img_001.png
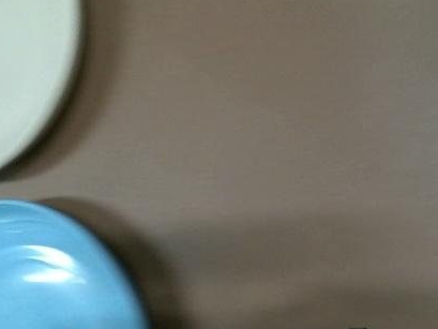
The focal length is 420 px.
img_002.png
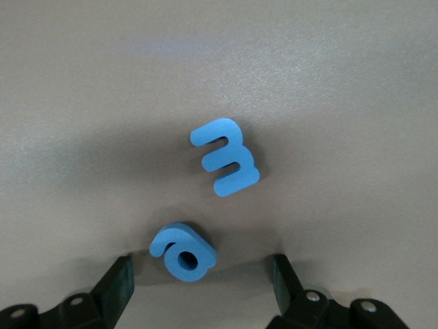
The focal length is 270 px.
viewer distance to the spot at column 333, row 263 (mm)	141
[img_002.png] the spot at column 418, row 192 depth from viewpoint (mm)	133
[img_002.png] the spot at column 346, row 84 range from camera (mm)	126
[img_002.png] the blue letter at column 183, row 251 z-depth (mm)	142
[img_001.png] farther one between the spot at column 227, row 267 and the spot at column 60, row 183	spot at column 60, row 183
